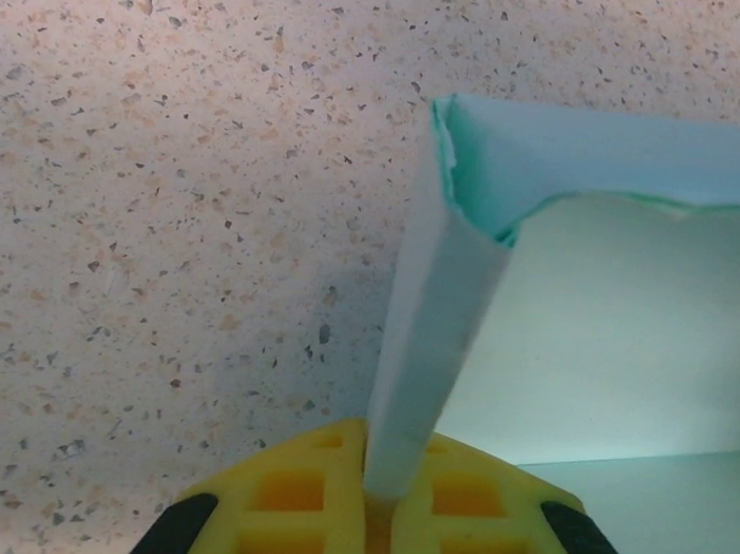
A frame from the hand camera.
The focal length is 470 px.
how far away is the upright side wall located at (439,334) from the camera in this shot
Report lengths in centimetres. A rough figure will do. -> It's about 5 cm away.
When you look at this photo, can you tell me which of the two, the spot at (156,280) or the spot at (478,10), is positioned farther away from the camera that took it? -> The spot at (478,10), I'd say.
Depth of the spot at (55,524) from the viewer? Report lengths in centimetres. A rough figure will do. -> 11 cm or so.
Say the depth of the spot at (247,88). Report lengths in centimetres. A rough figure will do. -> 14 cm from the camera.
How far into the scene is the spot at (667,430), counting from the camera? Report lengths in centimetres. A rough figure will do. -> Approximately 15 cm.
